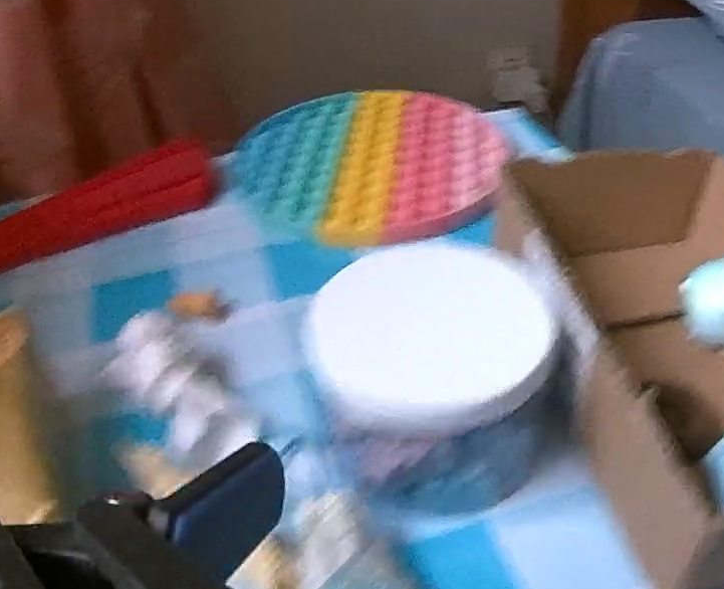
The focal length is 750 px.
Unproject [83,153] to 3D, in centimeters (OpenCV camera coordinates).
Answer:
(-26.8, -12.8, 66.7)

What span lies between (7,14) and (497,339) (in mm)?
448

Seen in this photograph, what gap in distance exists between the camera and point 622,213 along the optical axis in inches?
15.55

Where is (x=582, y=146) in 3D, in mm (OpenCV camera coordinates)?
(347, -237, 1139)

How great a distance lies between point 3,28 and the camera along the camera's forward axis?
0.496 metres

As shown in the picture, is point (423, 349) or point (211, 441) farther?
point (211, 441)

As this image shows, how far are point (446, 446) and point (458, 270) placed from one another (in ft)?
0.247

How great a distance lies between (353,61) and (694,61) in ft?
1.817

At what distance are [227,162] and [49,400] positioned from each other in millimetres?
257

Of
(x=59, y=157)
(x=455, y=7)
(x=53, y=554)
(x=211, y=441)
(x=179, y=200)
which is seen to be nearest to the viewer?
(x=53, y=554)

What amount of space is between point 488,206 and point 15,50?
37.7 cm

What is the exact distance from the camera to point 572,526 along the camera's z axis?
0.284 metres

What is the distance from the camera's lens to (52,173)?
58.1 centimetres

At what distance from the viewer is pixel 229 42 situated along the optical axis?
3.736 feet

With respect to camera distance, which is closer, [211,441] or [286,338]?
[211,441]

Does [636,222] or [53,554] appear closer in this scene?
[53,554]

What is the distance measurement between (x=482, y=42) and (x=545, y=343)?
1.080 metres

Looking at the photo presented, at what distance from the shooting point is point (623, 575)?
263mm

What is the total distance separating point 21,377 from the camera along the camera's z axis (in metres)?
0.289

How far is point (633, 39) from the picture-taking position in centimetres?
100.2

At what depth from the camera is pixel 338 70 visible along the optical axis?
121.5 centimetres

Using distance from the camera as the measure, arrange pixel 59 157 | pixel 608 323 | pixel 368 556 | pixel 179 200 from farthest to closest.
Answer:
pixel 59 157
pixel 179 200
pixel 608 323
pixel 368 556

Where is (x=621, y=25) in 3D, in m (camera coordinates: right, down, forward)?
(0.393, -0.424, 1.069)
